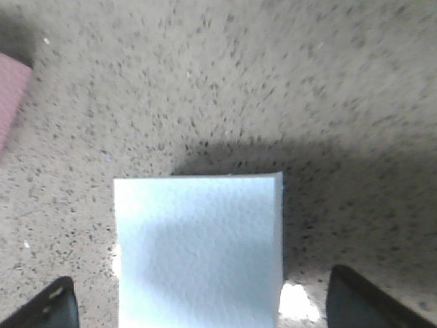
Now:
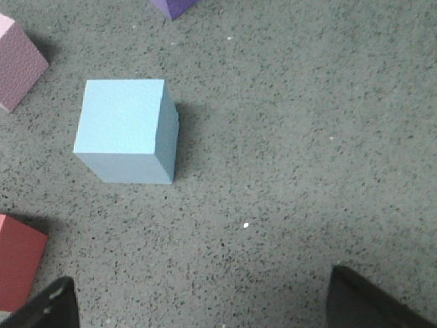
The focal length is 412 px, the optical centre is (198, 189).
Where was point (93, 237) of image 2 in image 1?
out of view
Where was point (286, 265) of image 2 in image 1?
out of view
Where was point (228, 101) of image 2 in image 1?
[375, 130]
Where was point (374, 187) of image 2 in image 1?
out of view
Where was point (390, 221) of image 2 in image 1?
out of view
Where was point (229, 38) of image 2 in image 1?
out of view
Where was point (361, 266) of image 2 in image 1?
out of view
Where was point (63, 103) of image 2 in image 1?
[74, 145]
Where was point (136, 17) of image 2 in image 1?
out of view
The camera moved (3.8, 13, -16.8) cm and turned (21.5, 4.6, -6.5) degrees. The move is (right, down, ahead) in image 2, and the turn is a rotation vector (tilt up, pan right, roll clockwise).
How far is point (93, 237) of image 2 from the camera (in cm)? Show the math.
Match in image 1: out of view, so can't triangulate
Depth by eye ~ 33.2 cm
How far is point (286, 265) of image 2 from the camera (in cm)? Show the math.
Match in image 1: out of view, so can't triangulate
Depth by eye ~ 30.3 cm
